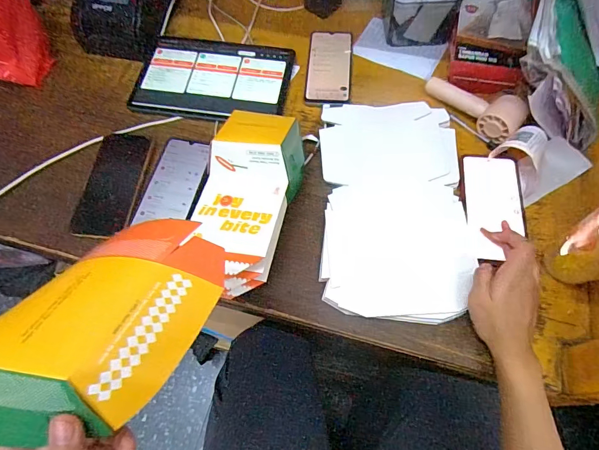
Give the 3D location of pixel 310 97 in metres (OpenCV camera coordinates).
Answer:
(0.017, -0.207, 0.618)

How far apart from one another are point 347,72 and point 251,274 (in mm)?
390

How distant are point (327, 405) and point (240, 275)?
0.899ft

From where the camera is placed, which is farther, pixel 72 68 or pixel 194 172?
pixel 72 68

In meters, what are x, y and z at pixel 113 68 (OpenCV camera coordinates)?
(-0.325, -0.273, 0.662)

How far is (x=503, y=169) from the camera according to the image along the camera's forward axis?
0.54m

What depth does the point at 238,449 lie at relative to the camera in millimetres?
524

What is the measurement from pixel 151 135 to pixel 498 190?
0.51m

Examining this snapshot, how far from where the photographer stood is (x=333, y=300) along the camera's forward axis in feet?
1.51

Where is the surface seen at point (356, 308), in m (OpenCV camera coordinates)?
(0.069, 0.100, 0.459)

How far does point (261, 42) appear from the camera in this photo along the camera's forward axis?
26.48 inches

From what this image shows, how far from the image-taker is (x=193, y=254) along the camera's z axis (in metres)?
0.27

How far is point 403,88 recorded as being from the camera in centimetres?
61.6

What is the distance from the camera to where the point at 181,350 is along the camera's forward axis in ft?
0.78

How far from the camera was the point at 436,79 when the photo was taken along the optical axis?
59.8 cm

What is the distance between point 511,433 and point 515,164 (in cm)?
34.2

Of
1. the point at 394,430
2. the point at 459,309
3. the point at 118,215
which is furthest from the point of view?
the point at 118,215

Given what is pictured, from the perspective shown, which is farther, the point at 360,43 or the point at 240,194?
the point at 360,43

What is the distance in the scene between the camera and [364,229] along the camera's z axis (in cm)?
51.1

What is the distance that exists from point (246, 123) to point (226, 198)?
4.40 inches

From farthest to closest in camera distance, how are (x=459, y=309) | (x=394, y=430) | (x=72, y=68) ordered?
(x=72, y=68)
(x=394, y=430)
(x=459, y=309)

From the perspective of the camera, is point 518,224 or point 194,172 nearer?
point 518,224

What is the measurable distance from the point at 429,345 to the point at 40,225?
56.9 cm
